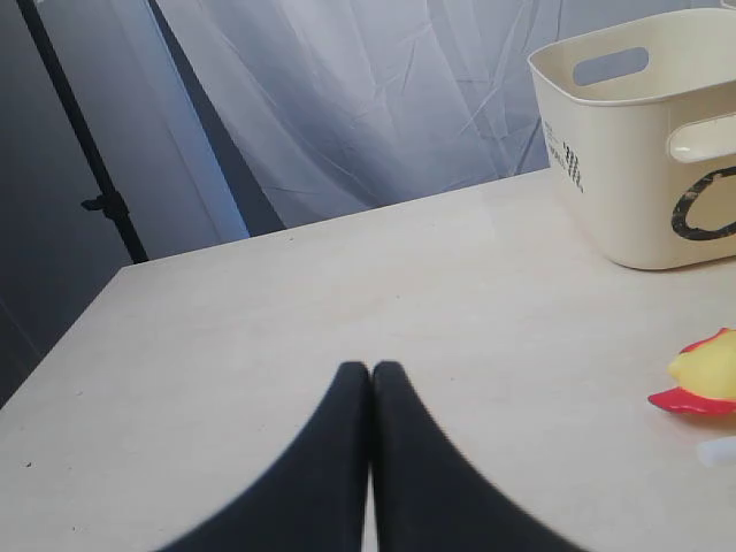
<question>If you measured straight from the surface at [475, 384] to the surface at [148, 205] with a ruler, what would you get?</question>
<answer>approx. 89.5 centimetres</answer>
<question>Would you say the surface at [211, 159] is behind the dark stand, depth-wise, from the camera's view? True or false?</question>
<answer>true</answer>
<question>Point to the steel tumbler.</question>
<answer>This image doesn't seem to have a steel tumbler in it.</answer>
